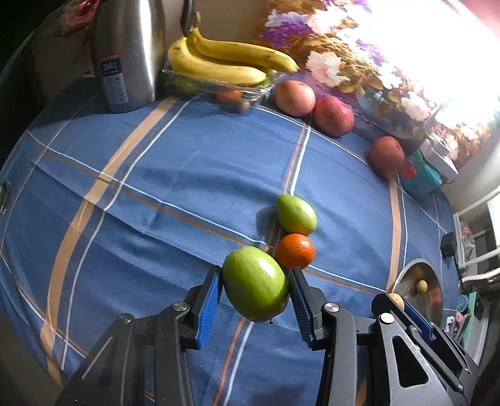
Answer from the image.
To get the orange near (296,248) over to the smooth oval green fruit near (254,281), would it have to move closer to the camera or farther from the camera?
closer

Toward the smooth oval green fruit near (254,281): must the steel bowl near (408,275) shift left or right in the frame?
left

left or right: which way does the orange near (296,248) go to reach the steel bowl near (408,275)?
right

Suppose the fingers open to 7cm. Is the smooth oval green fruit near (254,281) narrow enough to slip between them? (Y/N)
Y

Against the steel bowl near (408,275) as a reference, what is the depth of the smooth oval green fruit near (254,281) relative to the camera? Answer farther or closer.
closer

